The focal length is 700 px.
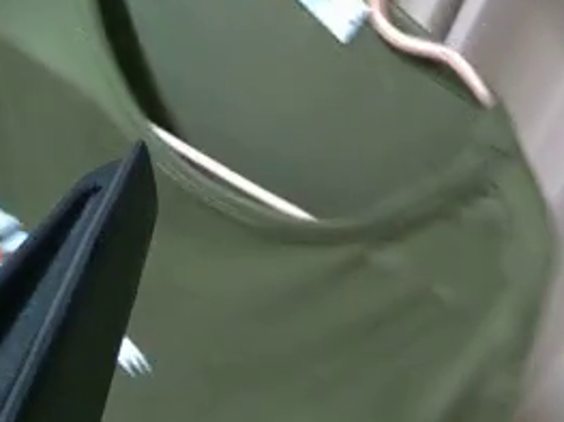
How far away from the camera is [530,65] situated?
65.8cm

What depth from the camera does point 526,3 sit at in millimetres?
634

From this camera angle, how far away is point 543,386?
0.795m

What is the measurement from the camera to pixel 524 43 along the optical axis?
65.1 cm
